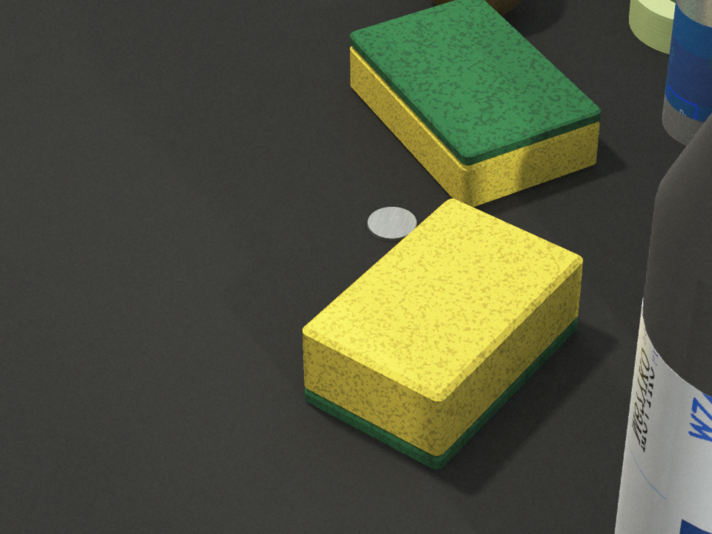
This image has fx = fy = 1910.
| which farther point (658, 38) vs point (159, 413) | point (658, 38) |
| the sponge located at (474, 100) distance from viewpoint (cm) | 80.0 |
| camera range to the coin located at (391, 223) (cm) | 78.3 |
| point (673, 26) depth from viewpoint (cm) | 80.3 |
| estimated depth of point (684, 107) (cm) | 81.4 |
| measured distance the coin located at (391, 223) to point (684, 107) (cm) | 13.8 |
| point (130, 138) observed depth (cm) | 83.2 |
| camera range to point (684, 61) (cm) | 80.1 |
